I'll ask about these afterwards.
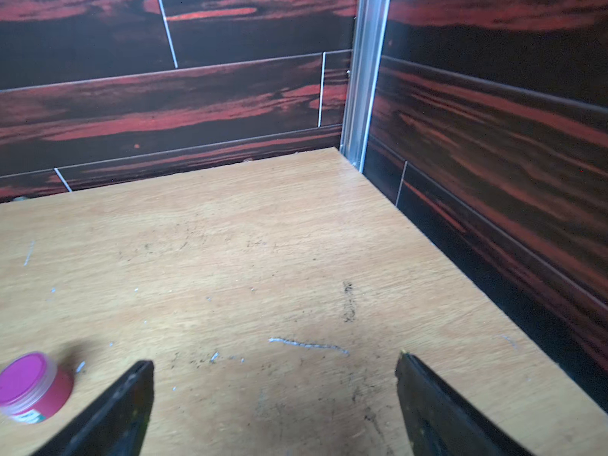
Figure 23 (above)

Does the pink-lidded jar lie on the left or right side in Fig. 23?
left

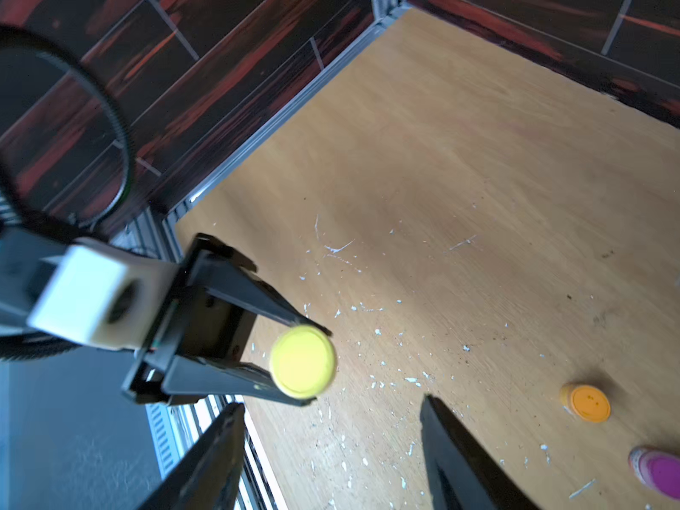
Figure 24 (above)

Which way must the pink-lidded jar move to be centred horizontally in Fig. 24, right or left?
left

